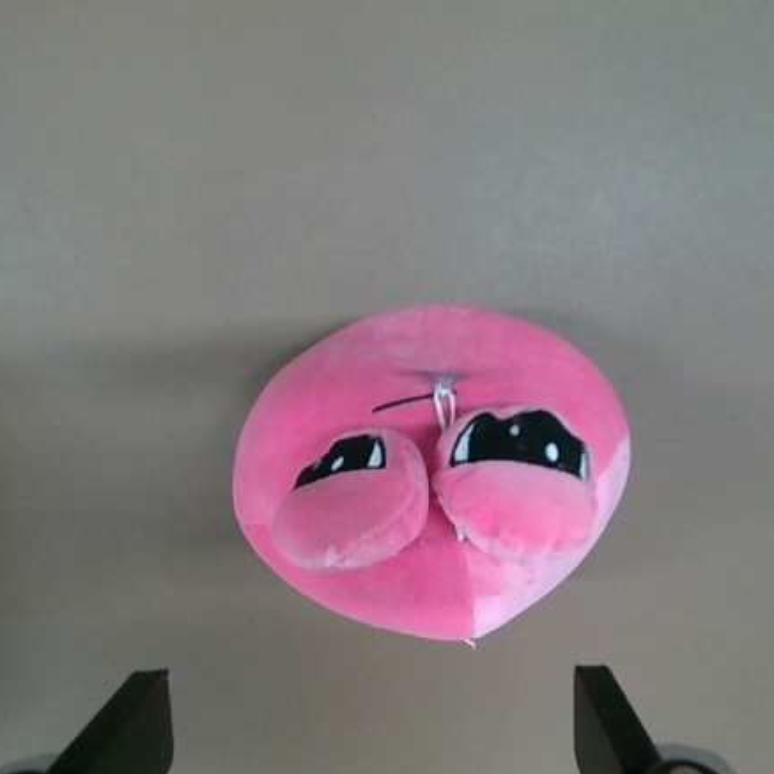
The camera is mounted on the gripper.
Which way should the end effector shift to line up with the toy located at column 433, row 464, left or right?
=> Confirmed: right.
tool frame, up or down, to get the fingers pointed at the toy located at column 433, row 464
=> It's up.
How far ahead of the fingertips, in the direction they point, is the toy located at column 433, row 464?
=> Still 79 millimetres.
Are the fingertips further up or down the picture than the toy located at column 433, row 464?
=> The fingertips are further down in the picture.
